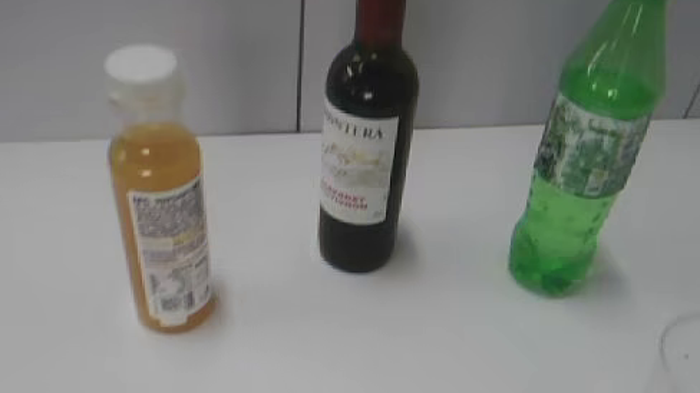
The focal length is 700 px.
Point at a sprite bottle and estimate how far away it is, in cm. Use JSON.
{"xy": [583, 152], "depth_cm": 42.8}
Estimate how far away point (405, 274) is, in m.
0.535
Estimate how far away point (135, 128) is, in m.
0.370
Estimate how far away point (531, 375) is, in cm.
47.5
